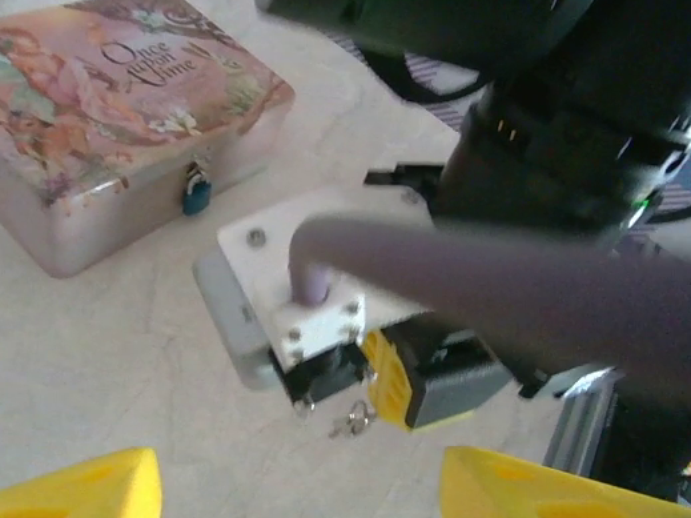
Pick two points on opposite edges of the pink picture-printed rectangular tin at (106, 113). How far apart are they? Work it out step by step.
Real span: about 19.1 cm
Endpoints: (53, 9), (163, 222)
Span in pixels = sqrt((163 - 53)^2 + (222 - 9)^2) = 240 px
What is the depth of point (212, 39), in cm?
46.3
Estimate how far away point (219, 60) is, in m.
0.447
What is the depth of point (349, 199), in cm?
17.0
